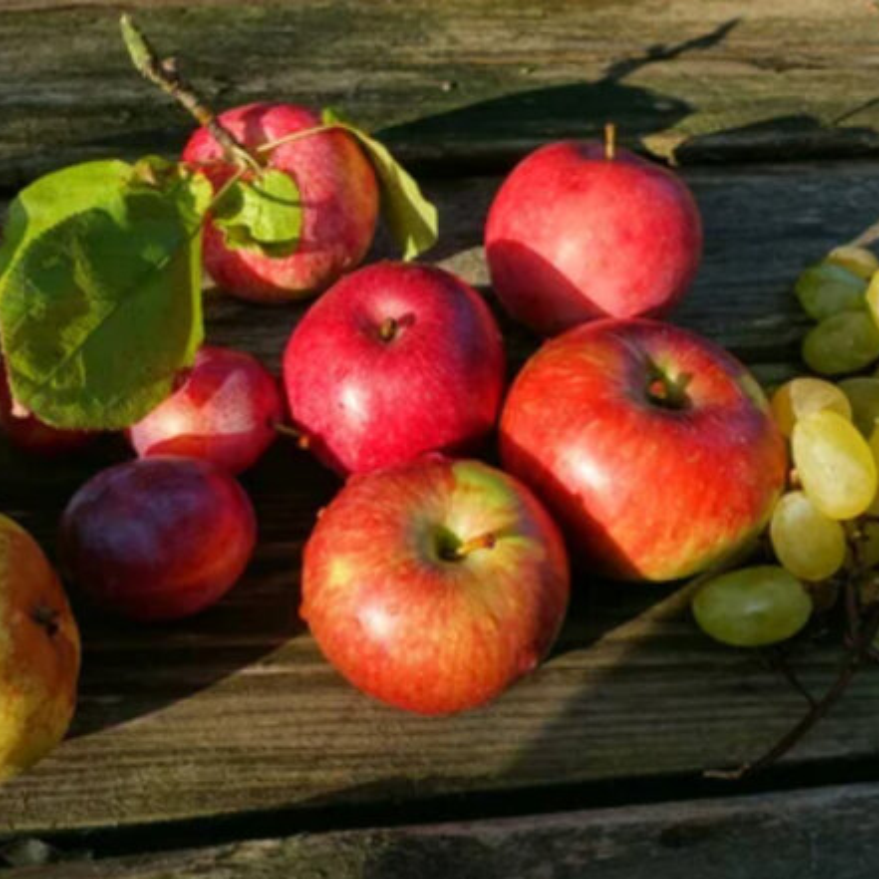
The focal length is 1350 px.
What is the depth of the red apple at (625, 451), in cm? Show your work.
Opposite edges: (499, 453), (788, 453)
True size ≈ 7.2 cm
Size in the image = 788 - 499 = 289 px
Depth = focal length × true size / size in the image = 1350 × 7.2 / 289 = 33.6 cm
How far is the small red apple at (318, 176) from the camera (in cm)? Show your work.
Opposite edges: (277, 102), (277, 303)
True size ≈ 6.1 cm
Size in the image = 303 - 102 = 201 px
Depth = focal length × true size / size in the image = 1350 × 6.1 / 201 = 41.0 cm
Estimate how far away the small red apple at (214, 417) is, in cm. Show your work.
Opposite edges: (238, 350), (143, 457)
True size ≈ 3.8 cm
Size in the image = √((238 - 143)² + (457 - 350)²) = 143 px
Depth = focal length × true size / size in the image = 1350 × 3.8 / 143 = 35.9 cm
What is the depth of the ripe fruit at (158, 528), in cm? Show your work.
Opposite edges: (59, 535), (258, 535)
True size ≈ 4.8 cm
Size in the image = 258 - 59 = 199 px
Depth = focal length × true size / size in the image = 1350 × 4.8 / 199 = 32.6 cm
